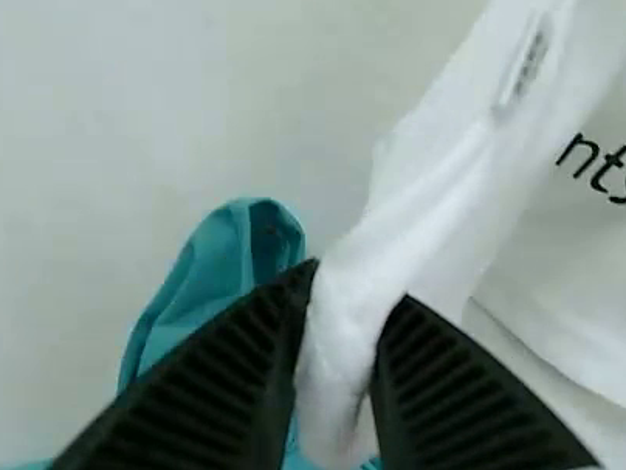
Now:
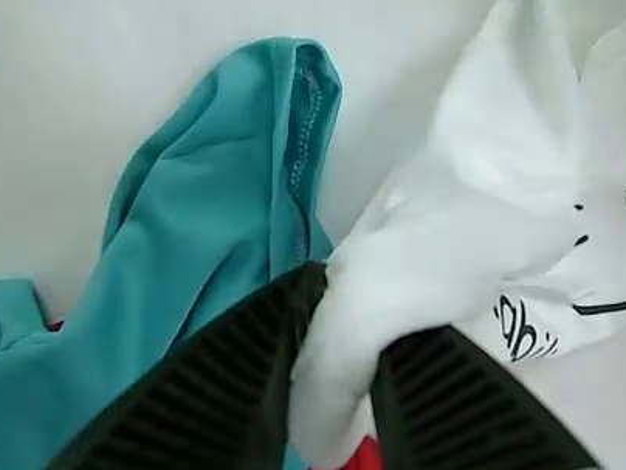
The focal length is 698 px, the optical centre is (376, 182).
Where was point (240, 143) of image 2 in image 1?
[224, 299]
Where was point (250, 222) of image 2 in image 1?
hidden
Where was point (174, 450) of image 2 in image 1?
on the gripper
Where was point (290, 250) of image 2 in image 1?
hidden
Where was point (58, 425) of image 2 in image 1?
out of view
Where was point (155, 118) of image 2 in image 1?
[154, 287]
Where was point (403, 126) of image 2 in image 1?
hidden
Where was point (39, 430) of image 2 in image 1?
out of view
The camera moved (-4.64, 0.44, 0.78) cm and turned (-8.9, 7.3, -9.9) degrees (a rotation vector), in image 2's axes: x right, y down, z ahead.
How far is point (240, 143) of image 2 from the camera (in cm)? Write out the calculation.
Same point in image 1: (224, 299)
Lens distortion: small
With the camera's turn undone = (224, 299) rotated by (8.9, -7.3, 9.9) degrees = (121, 156)
Disparity in x = 121 - 240 = -119 px
Pixels from centre = 121 - 376 = -255 px
Depth = (focal length * move right - pixels from centre * move ahead) / disparity = (698 * (-4.64) - (-255) * 0.78) / (-119) = (-3238.72 - (-198.9)) / (-119) = -3039.82 / (-119) = 25.5 cm
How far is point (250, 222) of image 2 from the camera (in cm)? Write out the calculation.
Same point in image 1: hidden, so can't triangulate
Depth: about 24.4 cm
